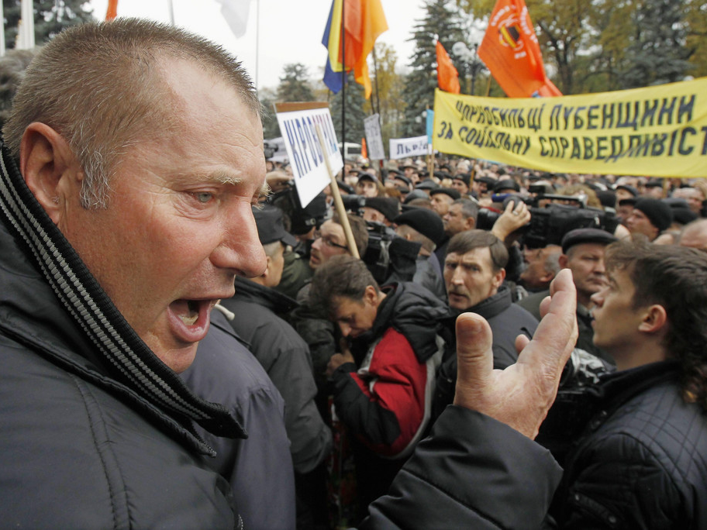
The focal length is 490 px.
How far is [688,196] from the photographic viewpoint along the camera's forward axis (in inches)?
329

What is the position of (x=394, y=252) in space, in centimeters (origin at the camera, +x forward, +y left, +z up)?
(418, -35, 10)

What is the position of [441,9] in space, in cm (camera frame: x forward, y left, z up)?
(4064, -737, 2138)

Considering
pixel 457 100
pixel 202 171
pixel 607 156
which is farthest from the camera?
pixel 457 100

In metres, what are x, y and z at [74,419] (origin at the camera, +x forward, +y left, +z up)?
(0.70, 0.40, -0.22)

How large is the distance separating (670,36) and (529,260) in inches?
1283

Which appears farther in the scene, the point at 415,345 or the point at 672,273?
the point at 415,345

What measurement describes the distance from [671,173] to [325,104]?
153 inches

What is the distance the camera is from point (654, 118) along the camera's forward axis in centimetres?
540

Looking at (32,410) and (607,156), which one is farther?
(607,156)

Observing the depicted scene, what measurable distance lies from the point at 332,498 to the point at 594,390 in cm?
174

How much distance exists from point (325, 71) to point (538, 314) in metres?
5.31

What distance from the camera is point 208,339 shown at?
1.70 meters

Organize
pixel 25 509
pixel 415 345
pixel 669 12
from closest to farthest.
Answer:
1. pixel 25 509
2. pixel 415 345
3. pixel 669 12

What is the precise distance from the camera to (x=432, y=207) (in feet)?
24.7

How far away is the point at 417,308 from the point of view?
2.78 m

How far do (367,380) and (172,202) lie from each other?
81.1 inches

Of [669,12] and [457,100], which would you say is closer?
[457,100]

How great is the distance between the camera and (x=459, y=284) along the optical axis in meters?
3.05

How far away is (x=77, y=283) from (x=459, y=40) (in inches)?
1694

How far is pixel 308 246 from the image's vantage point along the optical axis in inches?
200

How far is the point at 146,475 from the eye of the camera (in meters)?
0.72

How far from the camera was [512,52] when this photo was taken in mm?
7360
